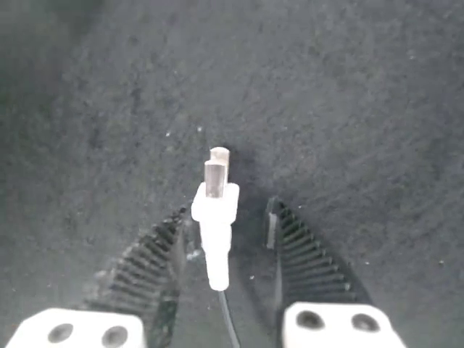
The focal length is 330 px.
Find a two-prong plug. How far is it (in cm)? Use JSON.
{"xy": [215, 202], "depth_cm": 10.7}
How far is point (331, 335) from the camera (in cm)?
7.0
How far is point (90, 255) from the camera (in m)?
0.133
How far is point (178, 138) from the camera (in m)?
0.115
